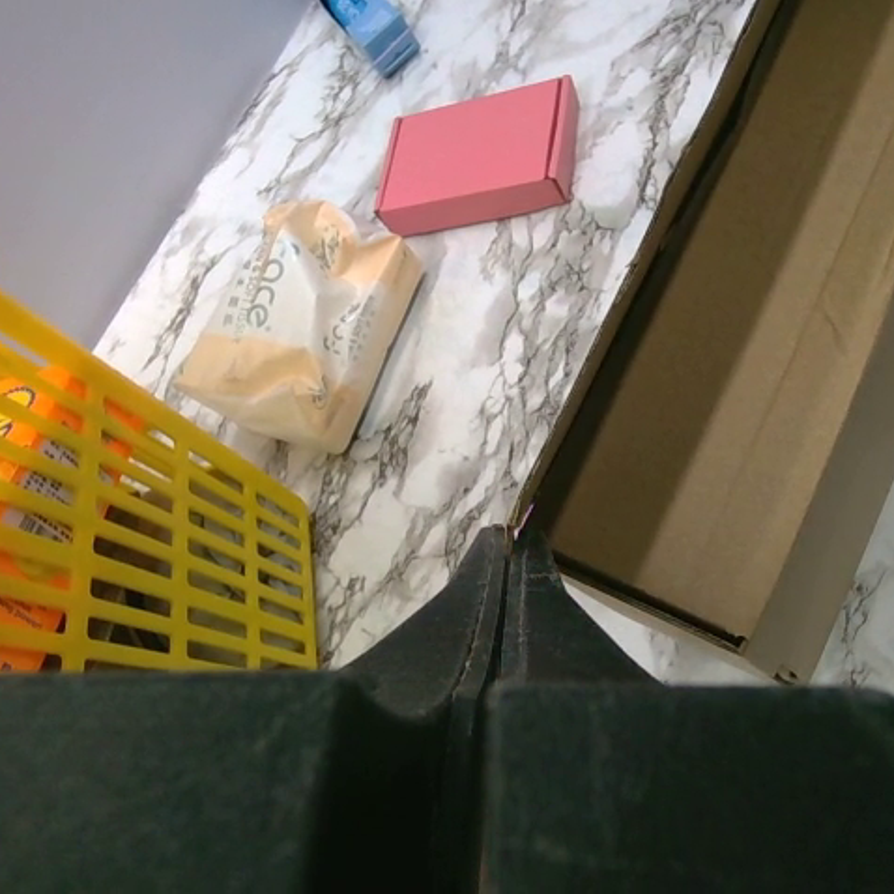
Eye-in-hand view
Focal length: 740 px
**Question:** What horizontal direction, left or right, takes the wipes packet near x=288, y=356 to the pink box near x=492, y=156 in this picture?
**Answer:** Right.

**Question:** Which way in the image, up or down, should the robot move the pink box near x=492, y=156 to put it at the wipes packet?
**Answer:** Down.

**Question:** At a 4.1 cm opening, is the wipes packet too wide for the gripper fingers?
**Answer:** Yes.

